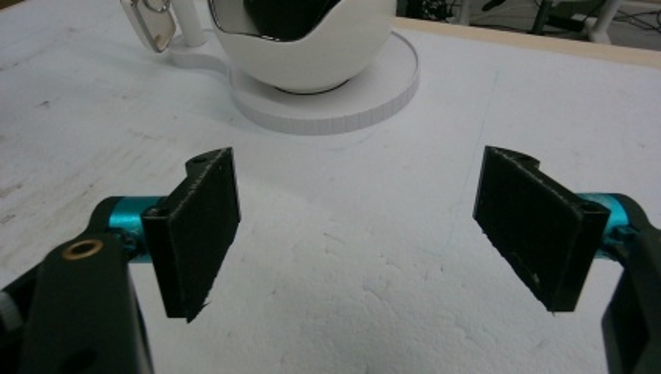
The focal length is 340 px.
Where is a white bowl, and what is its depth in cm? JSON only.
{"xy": [309, 64], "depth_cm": 22.0}
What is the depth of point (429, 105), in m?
0.27
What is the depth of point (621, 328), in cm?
6.5
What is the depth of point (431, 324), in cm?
15.6
